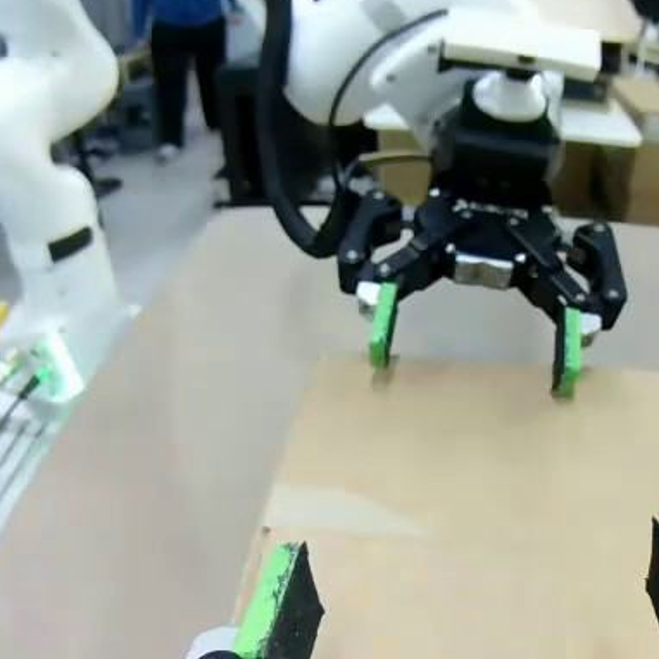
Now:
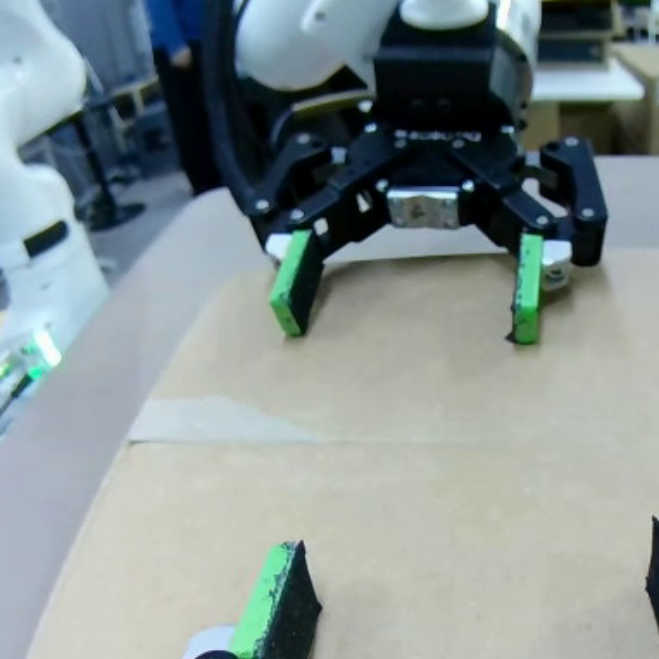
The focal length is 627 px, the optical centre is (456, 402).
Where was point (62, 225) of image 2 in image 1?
[87, 231]
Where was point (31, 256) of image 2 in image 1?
[54, 260]
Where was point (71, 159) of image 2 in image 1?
hidden
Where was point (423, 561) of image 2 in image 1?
[558, 657]
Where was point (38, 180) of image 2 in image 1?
[67, 182]
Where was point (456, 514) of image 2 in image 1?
[574, 618]
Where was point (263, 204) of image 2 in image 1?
moved
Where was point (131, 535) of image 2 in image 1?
hidden
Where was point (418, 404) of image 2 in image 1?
[528, 518]
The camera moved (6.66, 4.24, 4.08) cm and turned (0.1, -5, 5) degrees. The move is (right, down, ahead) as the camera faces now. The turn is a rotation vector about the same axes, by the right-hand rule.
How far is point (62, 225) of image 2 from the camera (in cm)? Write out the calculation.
Same point in image 1: (87, 231)
Lens distortion: too large to triangulate
Depth by eye ≈ 55.5 cm
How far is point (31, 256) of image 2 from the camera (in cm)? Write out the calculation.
Same point in image 1: (54, 260)
Lens distortion: too large to triangulate
Depth by eye ≈ 54.0 cm
